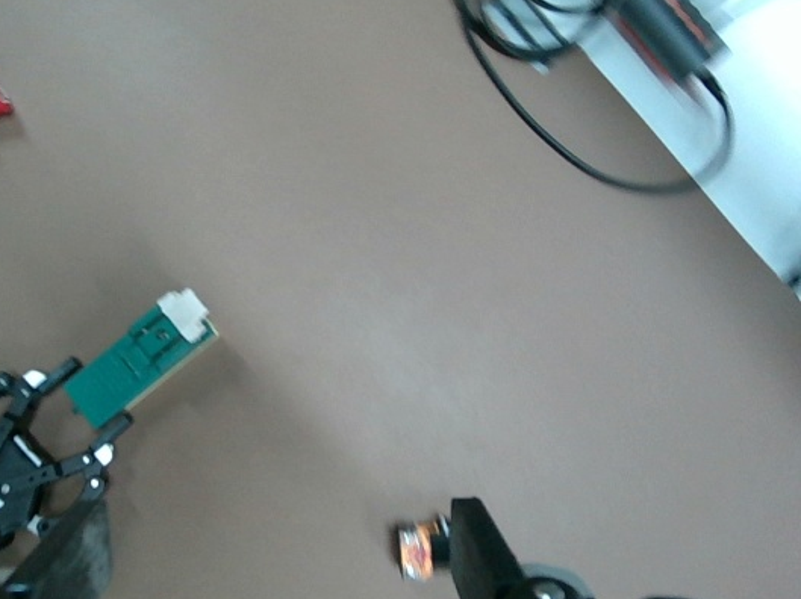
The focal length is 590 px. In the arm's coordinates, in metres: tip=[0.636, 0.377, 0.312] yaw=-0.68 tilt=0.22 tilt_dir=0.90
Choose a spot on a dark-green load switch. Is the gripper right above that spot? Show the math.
Dark-green load switch: pixel (162, 339)
Going straight down, the gripper lands at: (304, 417)
Gap right in the picture ≈ -0.108 m
Gap up in the picture ≈ 0.065 m
Picture right, in the arm's axes = (cos(yaw), sin(yaw)) = (cos(-0.68), sin(-0.68)) = (0.778, -0.629)
Picture up, in the arm's axes = (-sin(yaw), cos(yaw)) = (0.629, 0.778)
Move = gap right × picture right + gap up × picture up = -0.108 × (0.778, -0.629) + 0.065 × (0.629, 0.778) = (-0.043, 0.119) m
New position = tip + move = (0.636, 0.377) + (-0.043, 0.119) = (0.593, 0.496) m
Length of the move = √((-0.043)² + 0.119²) = 0.127 m
Lined up (within 0.02 m)? 0.127 ≥ 0.02, so no
